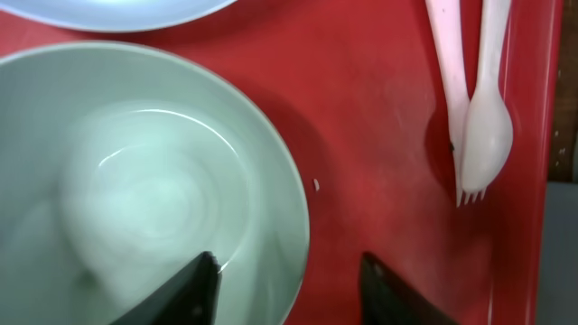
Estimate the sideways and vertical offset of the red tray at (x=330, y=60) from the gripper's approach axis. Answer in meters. Right 0.020 meters, then up 0.055 meters.
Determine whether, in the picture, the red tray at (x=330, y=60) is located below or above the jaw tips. Above.
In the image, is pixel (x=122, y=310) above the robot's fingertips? No.
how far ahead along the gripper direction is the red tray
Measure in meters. Approximately 0.077 meters.
